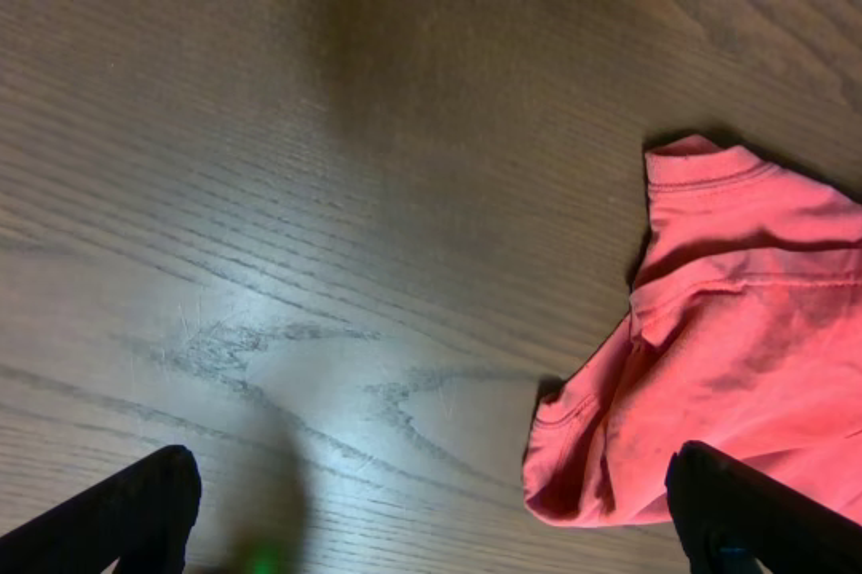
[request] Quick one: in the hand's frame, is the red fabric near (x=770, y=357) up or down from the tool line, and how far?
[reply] down 2.6 in
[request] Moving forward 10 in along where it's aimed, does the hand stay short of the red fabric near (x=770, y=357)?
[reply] no
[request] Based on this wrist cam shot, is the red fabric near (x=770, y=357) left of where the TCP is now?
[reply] no
